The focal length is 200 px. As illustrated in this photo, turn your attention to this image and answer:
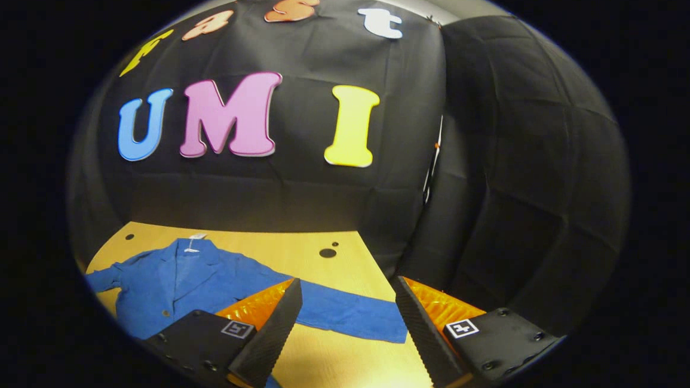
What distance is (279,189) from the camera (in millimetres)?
605

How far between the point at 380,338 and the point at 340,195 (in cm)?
51.8

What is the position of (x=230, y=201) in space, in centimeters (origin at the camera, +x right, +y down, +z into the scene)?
(-39.7, 2.5, 57.8)

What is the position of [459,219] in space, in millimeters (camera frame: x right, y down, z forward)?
(435, 105, 630)

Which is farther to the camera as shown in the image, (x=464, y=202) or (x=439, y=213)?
(x=439, y=213)

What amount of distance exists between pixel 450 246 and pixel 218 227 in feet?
2.966

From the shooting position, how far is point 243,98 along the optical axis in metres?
0.456

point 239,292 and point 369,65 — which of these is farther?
point 369,65

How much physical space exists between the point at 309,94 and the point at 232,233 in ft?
2.019

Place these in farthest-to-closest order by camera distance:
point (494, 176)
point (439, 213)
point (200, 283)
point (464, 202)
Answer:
point (439, 213) > point (464, 202) > point (494, 176) > point (200, 283)

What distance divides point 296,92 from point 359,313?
0.689m

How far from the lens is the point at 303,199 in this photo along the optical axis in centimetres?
64.1

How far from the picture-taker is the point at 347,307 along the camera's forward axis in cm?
34.1

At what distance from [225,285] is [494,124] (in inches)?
39.39

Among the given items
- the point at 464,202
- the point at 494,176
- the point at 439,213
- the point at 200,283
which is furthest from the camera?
the point at 439,213

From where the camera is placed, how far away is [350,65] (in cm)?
52.1

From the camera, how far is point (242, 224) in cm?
62.8

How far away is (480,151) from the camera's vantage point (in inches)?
22.14

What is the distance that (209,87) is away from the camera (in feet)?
1.333

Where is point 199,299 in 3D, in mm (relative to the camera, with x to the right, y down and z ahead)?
(-314, 253, 255)

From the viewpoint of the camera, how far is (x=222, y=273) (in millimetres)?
379

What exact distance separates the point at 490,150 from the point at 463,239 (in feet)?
1.278
